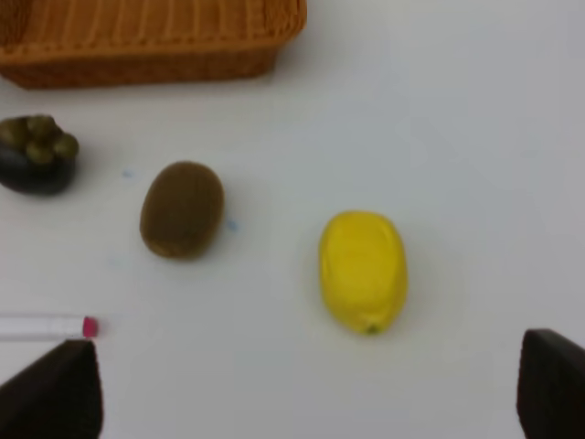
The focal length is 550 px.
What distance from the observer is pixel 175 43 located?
0.444 m

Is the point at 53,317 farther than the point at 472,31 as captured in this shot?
No

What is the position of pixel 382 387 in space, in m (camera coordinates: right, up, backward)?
(0.058, -0.104, -0.354)

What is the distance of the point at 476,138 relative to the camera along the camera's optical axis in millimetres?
472

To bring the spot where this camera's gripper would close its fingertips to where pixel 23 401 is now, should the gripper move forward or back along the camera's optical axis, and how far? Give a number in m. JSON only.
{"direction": "back", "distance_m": 0.029}

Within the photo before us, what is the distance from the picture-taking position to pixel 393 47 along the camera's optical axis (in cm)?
54.1

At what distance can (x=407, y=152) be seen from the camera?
46.4 cm

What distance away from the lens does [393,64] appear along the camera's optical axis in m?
0.527

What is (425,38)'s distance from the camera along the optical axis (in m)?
0.548

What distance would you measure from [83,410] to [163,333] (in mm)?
271

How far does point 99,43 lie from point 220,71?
10.5 cm

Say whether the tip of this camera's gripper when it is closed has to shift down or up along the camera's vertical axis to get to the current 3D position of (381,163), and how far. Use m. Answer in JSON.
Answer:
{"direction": "up", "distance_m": 0.081}

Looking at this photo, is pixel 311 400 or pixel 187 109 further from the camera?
pixel 187 109

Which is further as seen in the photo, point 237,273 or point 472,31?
point 472,31

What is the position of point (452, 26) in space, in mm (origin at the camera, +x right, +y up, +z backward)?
(162, 197, -557)

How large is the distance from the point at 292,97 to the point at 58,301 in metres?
0.262

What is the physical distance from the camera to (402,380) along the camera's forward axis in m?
0.357

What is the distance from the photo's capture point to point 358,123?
1.586ft

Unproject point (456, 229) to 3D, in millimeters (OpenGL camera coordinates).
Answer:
(125, -4, -420)

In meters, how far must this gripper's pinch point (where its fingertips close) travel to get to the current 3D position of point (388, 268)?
0.230

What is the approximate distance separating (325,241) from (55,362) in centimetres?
26.6

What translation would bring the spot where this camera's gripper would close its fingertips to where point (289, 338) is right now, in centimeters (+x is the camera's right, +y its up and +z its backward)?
(-0.6, -4.7, -25.2)

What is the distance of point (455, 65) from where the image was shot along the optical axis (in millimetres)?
525

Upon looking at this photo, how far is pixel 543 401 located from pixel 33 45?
0.448 metres

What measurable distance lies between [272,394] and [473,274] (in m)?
0.166
